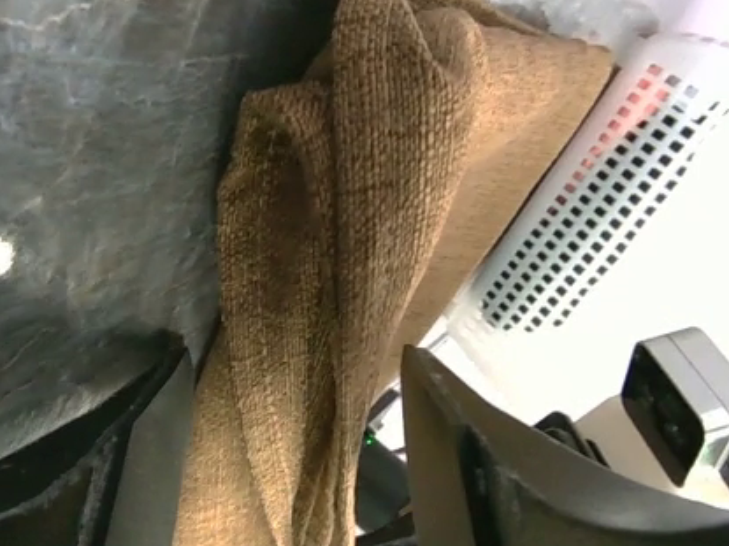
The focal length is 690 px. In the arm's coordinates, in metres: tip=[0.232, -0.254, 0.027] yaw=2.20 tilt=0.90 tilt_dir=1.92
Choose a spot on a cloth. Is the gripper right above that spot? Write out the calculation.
Cloth: pixel (380, 172)
Going straight down, the gripper lands at: (221, 310)
Gap right in the image ≈ 0.013 m
Gap up in the image ≈ 0.061 m
Image right, in the arm's axes = (cos(yaw), sin(yaw)) = (cos(2.20), sin(2.20)) = (-0.589, 0.808)
Image up, in the arm's axes = (-sin(yaw), cos(yaw)) = (-0.808, -0.589)
Move = gap right × image right + gap up × image up = 0.013 × (-0.589, 0.808) + 0.061 × (-0.808, -0.589) = (-0.057, -0.025) m
Target = tip + move = (0.232, -0.254) + (-0.057, -0.025) = (0.175, -0.279) m
Distance to move = √((-0.057)² + (-0.025)²) = 0.062 m
Lined up (within 0.02 m)? 0.062 ≥ 0.02, so no
